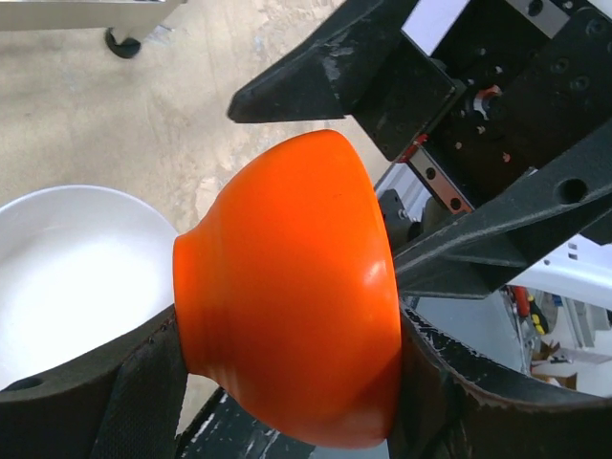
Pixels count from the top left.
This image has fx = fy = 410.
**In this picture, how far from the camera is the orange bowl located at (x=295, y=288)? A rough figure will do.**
10 cm

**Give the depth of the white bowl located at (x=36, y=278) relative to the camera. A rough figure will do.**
24 cm

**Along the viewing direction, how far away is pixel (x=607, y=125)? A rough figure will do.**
13 cm

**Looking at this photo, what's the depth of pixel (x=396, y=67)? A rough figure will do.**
20 cm

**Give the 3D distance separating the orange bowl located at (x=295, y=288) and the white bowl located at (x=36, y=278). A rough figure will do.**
20 cm

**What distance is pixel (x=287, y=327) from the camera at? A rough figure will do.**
10 cm

